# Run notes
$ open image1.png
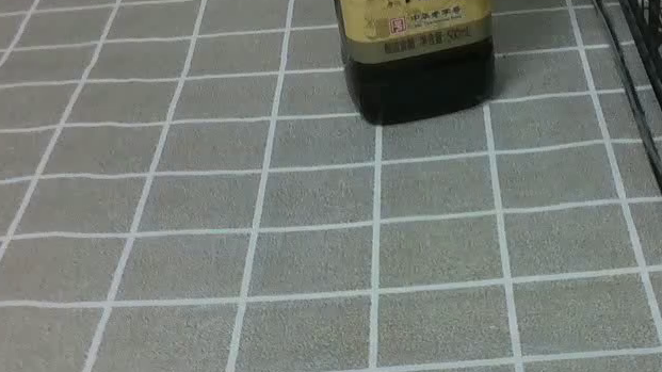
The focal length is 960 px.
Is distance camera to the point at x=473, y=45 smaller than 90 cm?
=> Yes
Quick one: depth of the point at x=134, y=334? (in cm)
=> 33.7 cm
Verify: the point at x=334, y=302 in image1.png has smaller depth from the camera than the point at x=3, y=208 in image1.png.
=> Yes
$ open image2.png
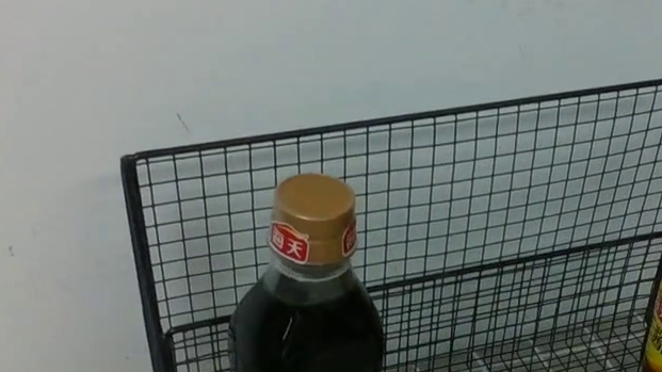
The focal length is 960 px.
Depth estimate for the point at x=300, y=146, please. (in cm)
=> 55.5 cm
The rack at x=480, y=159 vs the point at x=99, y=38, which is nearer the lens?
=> The point at x=99, y=38
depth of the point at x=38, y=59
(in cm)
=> 49.2 cm
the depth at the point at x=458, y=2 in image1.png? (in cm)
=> 38.7 cm
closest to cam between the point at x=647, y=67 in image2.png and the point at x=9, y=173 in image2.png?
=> The point at x=9, y=173 in image2.png
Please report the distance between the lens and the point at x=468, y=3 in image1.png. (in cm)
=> 39.0 cm
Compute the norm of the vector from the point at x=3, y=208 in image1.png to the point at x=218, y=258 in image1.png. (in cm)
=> 10.2 cm
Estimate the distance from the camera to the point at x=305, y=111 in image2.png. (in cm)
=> 55.4 cm
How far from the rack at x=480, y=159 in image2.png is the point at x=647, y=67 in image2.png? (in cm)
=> 12.4 cm
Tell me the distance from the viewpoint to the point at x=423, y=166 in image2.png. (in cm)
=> 59.8 cm
